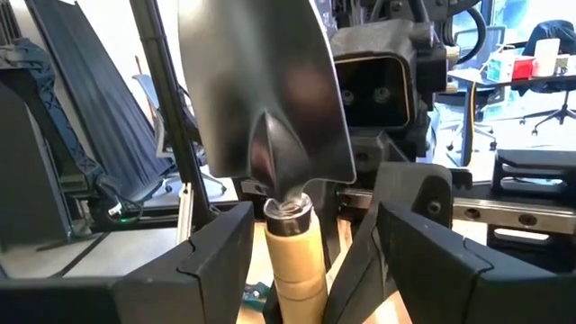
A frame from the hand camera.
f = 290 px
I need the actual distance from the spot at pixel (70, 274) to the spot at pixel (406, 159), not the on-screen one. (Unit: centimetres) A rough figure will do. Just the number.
236
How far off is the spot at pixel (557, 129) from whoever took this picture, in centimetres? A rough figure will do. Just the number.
286
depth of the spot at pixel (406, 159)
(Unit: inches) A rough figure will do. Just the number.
6
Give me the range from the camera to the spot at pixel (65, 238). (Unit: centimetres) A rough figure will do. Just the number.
223
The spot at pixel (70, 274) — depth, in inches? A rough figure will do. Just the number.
72
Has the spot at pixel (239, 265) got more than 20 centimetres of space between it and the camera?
nope
